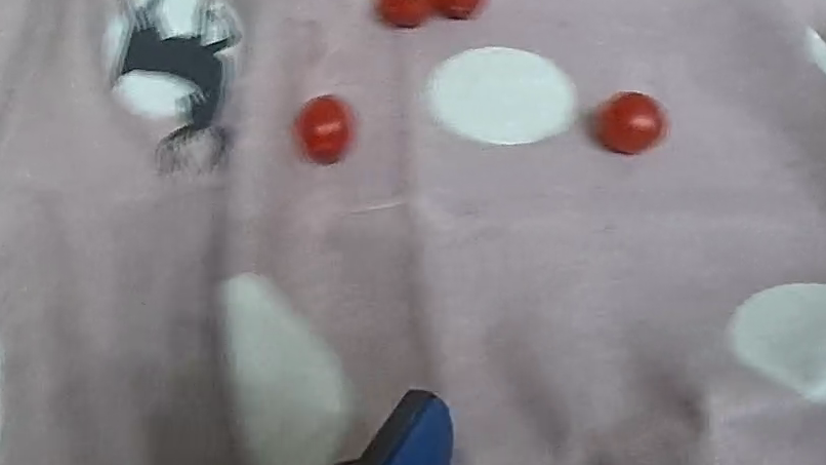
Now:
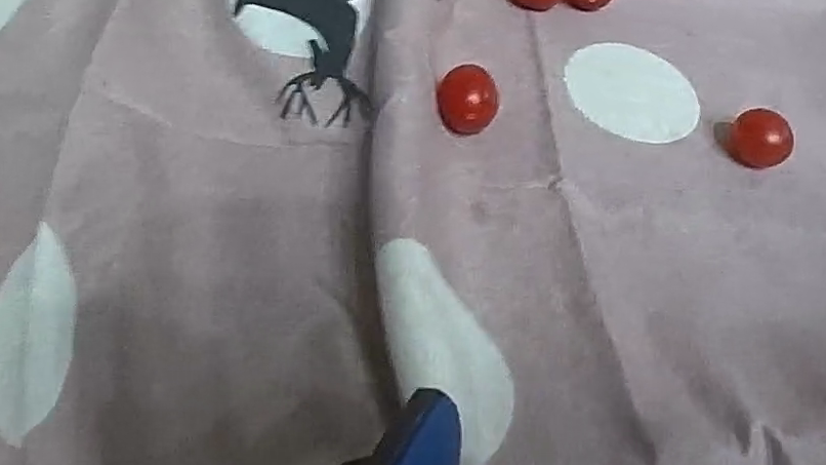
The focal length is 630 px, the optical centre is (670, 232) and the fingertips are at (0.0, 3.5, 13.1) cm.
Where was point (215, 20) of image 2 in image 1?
[101, 92]
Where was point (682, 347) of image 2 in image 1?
[519, 357]
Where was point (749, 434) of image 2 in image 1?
[568, 445]
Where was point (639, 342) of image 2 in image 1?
[473, 356]
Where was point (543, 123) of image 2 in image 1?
[401, 141]
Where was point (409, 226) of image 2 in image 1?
[244, 264]
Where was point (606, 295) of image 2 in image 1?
[445, 310]
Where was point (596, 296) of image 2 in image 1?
[435, 312]
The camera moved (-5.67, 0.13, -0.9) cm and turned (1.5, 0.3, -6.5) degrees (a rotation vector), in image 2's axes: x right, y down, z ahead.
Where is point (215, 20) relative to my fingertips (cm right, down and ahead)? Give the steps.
In image 1: (101, 92)
Lens distortion: too large to triangulate
Depth ≈ 18.8 cm
Right of the camera ≈ -17.8 cm
Down from the camera ≈ -8.3 cm
From the fingertips = (right, down, depth) - fingertips = (-17.8, -8.3, 18.8) - (0.0, 3.5, 13.1) = (-17.8, -11.8, 5.7) cm
Would the fingertips close on that exact spot? no
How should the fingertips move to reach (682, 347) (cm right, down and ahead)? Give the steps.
In image 1: (519, 357)
Lens distortion: small
Without the rotation = (519, 357) rotated by (-1.5, -0.3, 6.5) degrees = (501, 356)
Shift in x = 501 - 682 = -181 px
Pixels from centre = 501 - 670 = -169 px
Depth = (focal length * move right - pixels from centre * move ahead) / shift = (630 * (-5.67) - (-169) * (-0.9)) / (-181) = (-3572.1 - 152.1) / (-181) = -3724.2 / (-181) = 20.6 cm
Right of the camera = (x - centre x) * depth / focal length = (682 - 670) * 20.6 / 630 = 0.4 cm
Down from the camera = (y - centre y) * depth / focal length = (347 - 232) * 20.6 / 630 = 3.8 cm
From the fingertips = (right, down, depth) - fingertips = (0.4, 3.8, 20.6) - (0.0, 3.5, 13.1) = (0.4, 0.3, 7.5) cm
Would the fingertips close on that exact spot? no
